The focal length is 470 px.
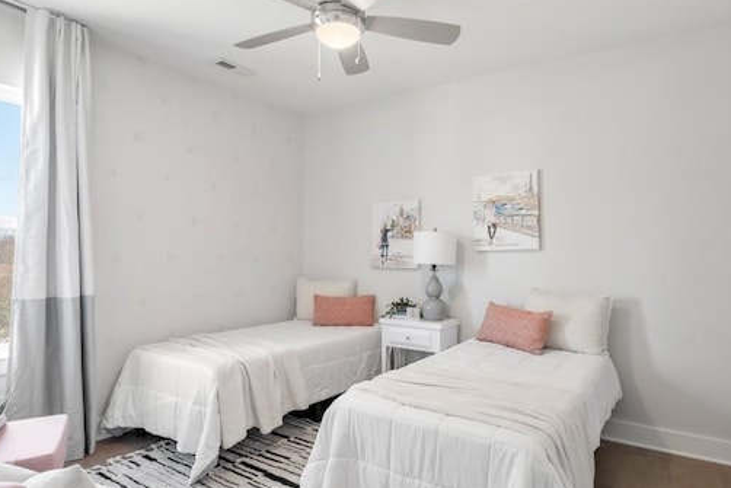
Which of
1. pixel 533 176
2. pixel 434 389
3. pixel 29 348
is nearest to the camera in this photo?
pixel 434 389

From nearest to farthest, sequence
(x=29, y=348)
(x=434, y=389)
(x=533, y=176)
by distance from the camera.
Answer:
(x=434, y=389)
(x=29, y=348)
(x=533, y=176)

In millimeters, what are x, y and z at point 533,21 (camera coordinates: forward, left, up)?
(2840, -1017, 1342)

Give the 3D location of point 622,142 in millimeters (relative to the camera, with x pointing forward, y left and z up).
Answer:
(3131, -1735, 686)

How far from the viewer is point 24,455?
1.89 meters

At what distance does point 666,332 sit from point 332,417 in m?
2.27

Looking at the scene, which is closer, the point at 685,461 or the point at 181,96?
the point at 685,461

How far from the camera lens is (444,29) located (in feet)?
7.43

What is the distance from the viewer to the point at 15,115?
9.49ft

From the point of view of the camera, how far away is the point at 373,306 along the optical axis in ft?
13.6

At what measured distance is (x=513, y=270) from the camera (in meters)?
3.53

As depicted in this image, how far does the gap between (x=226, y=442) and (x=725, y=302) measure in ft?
10.1

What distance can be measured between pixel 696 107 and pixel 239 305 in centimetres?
365

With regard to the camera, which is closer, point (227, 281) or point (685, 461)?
point (685, 461)

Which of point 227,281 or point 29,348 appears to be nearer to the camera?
point 29,348

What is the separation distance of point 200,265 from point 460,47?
2545 millimetres

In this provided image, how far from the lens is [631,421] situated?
3033 millimetres

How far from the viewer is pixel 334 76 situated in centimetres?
379

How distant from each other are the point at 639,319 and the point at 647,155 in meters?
1.08

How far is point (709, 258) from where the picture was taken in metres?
2.82

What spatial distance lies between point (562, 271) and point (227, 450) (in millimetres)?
2570

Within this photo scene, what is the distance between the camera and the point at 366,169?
173 inches

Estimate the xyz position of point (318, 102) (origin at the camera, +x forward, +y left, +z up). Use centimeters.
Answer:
(442, 44, 131)
